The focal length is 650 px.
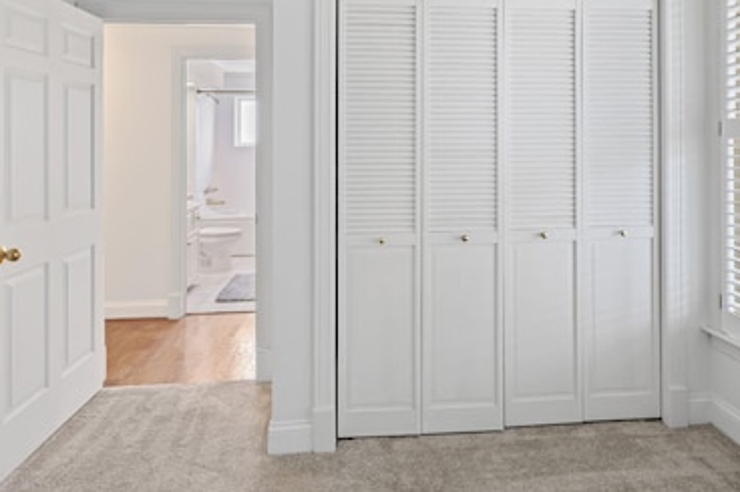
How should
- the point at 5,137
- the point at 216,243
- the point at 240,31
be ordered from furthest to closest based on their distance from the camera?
the point at 216,243, the point at 240,31, the point at 5,137

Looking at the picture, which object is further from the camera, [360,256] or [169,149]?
[169,149]

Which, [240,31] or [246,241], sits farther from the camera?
[246,241]

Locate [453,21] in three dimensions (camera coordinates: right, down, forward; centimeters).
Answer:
(38, -102, 282)

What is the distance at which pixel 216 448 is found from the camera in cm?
300

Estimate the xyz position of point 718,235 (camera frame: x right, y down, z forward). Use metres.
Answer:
(1.61, -0.05, 2.93)

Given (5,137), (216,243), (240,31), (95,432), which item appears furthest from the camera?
(216,243)

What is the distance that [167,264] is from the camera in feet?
17.0

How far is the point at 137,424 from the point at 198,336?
1552 mm

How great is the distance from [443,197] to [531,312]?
2.23 ft

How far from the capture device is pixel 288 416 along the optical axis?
294 cm

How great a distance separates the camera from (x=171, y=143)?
5075mm

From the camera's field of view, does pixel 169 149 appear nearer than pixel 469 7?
No

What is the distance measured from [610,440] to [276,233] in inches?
68.6

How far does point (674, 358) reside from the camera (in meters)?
3.09

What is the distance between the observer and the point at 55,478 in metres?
2.77

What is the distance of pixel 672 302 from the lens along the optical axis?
305 centimetres

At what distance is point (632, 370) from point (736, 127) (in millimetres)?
1222

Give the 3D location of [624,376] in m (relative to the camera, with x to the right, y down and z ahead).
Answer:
(1.21, 0.61, 3.11)

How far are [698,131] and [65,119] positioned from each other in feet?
9.91

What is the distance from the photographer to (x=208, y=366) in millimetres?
4179

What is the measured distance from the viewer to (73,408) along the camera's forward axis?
3.40m

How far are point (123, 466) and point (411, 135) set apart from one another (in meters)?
1.86
